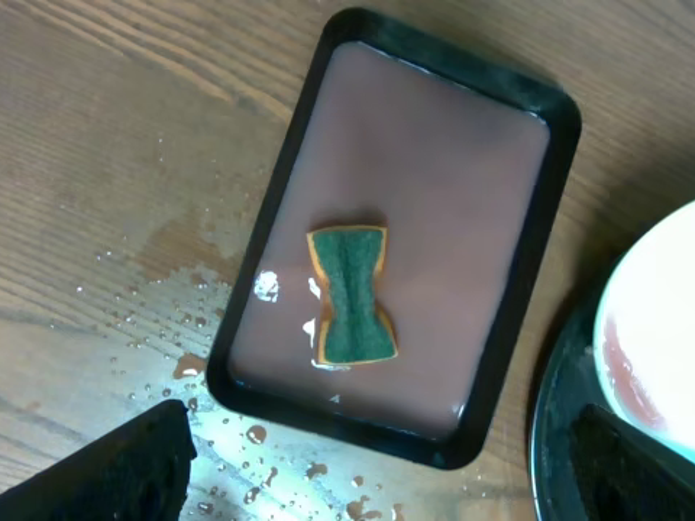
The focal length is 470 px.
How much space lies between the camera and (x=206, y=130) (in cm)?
33.4

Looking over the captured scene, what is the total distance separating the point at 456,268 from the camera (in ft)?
1.12

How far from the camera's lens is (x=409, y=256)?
1.116 feet

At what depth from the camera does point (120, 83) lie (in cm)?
33.0

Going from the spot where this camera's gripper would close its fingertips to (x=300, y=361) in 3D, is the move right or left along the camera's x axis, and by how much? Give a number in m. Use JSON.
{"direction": "left", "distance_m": 0.039}

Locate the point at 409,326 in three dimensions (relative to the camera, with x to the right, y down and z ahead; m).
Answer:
(0.045, 0.048, 0.339)

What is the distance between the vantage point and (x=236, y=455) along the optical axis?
33.3 centimetres

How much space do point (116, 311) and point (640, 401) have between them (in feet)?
1.20

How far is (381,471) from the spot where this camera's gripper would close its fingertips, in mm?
274

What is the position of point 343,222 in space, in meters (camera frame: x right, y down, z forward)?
(-0.002, -0.027, 0.337)

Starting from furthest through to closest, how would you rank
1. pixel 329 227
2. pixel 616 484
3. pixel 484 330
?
pixel 484 330, pixel 329 227, pixel 616 484

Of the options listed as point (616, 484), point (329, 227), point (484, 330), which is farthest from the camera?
point (484, 330)

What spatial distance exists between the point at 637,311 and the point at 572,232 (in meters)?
0.08

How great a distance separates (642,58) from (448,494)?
0.38 metres

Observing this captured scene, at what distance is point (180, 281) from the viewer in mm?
331

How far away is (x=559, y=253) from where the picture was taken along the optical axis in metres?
0.35

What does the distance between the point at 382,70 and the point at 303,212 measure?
0.389ft

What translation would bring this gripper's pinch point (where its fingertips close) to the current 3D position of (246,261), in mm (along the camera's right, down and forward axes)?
(-74, -33, 233)

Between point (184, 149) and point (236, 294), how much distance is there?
4.19 inches

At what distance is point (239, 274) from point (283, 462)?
0.14 meters

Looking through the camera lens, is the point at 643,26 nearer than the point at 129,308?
No

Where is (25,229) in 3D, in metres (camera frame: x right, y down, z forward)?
(-0.212, -0.021, 0.325)

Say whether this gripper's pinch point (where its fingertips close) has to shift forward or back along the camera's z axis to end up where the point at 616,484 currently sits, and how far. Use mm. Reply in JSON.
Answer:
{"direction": "back", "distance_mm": 19}

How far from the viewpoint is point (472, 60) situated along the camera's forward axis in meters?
0.33

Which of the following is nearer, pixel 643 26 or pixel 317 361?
pixel 317 361

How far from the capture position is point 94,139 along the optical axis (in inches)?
12.93

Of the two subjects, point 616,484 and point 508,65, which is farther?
point 508,65
